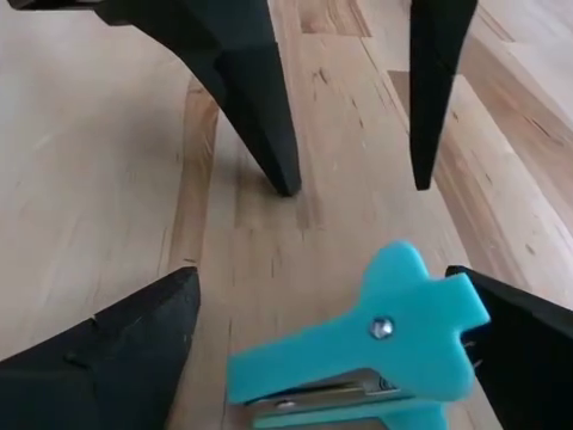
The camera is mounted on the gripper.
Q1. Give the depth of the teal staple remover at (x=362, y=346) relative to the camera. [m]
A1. Roughly 0.073 m.

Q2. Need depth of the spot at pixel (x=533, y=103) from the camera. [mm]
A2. Roughly 200 mm.

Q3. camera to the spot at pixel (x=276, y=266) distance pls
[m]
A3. Roughly 0.121 m.

